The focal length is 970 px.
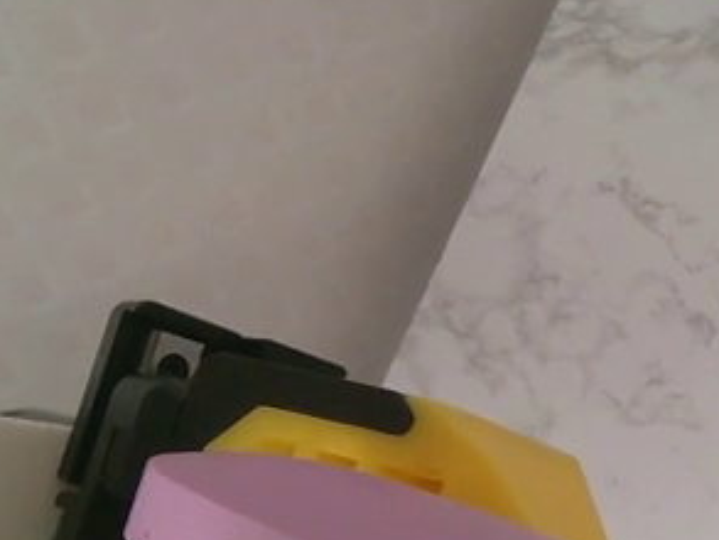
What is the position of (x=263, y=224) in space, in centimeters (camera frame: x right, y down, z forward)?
(-7.2, -3.4, 77.0)

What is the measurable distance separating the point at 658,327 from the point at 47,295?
1.396ft

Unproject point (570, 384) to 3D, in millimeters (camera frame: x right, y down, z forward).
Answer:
(133, 72, 595)

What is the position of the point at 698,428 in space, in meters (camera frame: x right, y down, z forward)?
(0.182, 0.085, 0.499)

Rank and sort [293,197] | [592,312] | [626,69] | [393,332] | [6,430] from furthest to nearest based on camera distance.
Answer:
[393,332], [293,197], [626,69], [592,312], [6,430]

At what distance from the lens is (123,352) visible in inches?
6.95

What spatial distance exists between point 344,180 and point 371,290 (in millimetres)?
98

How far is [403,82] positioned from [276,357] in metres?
0.630

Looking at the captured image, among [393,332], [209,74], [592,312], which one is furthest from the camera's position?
[393,332]

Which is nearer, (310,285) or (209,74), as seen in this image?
(209,74)

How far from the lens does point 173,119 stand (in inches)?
28.33

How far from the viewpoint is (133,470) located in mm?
155

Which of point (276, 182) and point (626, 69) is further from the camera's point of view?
point (276, 182)

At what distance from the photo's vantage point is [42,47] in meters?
0.670

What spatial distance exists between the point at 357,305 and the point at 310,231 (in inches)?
3.09

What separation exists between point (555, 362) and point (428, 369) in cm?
14.1

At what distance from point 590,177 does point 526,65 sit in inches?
8.52

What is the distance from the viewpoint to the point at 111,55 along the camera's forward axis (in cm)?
69.1

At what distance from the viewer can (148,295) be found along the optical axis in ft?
2.445

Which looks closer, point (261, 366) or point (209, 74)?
point (261, 366)

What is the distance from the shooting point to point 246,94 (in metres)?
0.738

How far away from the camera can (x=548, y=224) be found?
0.666 meters

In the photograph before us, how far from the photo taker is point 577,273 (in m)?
0.623
